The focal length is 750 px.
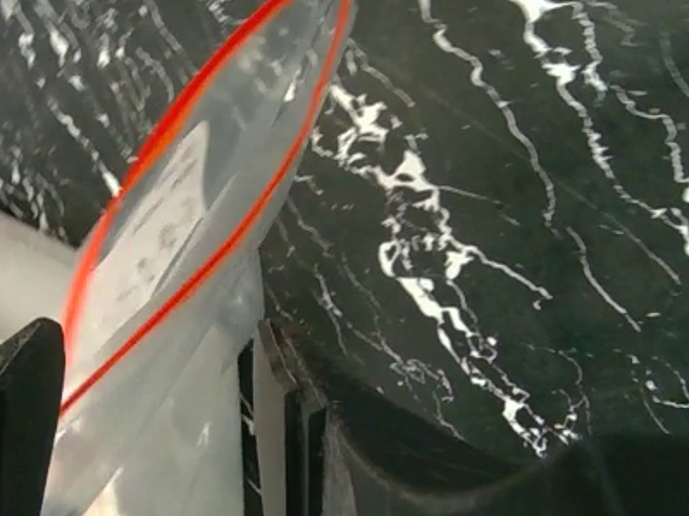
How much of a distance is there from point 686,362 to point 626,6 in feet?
0.497

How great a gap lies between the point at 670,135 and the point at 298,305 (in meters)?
0.233

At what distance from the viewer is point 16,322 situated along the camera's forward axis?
0.455 meters

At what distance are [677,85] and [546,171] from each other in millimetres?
61

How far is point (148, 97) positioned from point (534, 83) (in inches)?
9.71

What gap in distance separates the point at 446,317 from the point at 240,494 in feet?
0.881

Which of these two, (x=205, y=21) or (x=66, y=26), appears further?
(x=66, y=26)

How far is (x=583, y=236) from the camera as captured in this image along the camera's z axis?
350mm

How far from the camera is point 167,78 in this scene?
452 millimetres

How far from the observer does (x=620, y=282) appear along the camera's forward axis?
0.350m

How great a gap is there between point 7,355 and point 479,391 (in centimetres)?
33.4

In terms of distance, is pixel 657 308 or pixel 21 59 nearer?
pixel 657 308

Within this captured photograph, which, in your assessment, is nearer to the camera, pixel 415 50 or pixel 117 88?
pixel 415 50

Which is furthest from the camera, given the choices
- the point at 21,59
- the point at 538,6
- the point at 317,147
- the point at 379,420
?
the point at 21,59

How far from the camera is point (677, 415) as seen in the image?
1.189ft

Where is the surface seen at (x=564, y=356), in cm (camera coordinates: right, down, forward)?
(10.1, 4.7, 38.2)

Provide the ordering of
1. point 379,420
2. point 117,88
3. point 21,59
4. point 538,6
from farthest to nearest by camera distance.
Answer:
point 21,59
point 117,88
point 538,6
point 379,420

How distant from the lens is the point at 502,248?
37.5cm

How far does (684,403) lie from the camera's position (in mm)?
358

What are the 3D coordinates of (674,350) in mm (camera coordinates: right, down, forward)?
(137, 39, 350)

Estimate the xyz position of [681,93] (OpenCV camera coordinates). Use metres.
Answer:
(0.122, -0.061, 0.304)

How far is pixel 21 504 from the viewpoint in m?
0.108

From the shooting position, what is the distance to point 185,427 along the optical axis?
0.472 metres
